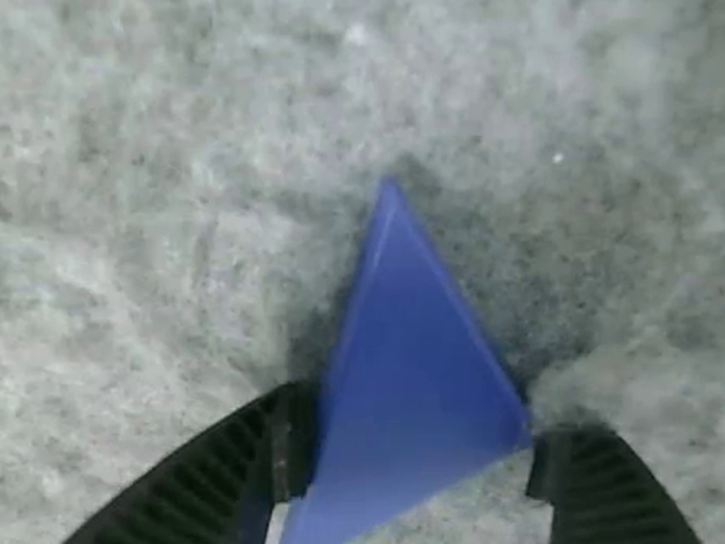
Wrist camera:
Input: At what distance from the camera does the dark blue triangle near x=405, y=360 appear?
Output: About 107 millimetres from the camera.
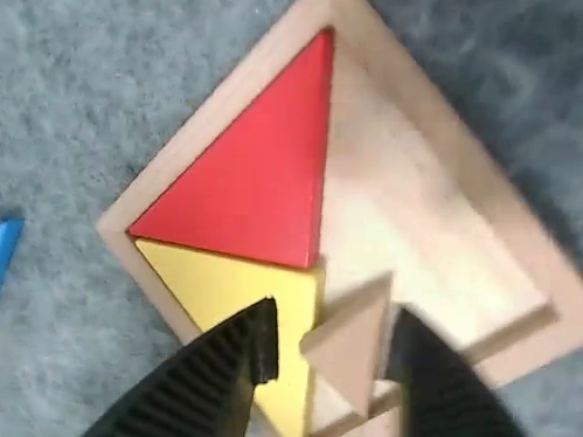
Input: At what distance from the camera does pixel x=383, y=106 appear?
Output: About 153 millimetres from the camera.
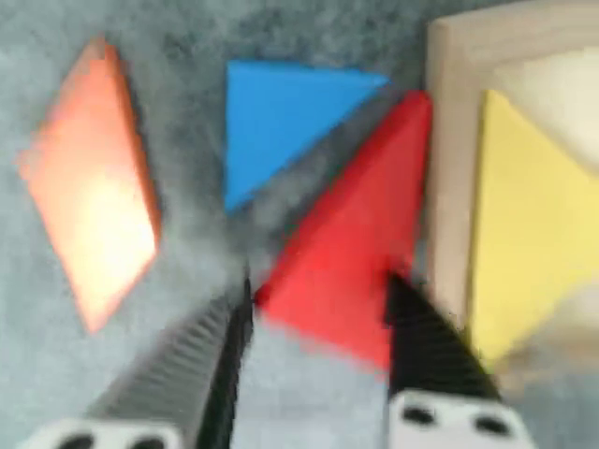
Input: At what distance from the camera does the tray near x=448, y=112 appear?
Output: About 111 millimetres from the camera.
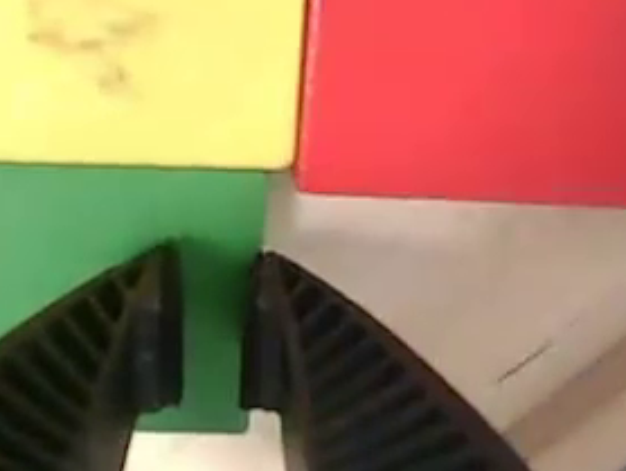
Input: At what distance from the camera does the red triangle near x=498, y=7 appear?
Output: About 116 millimetres from the camera.
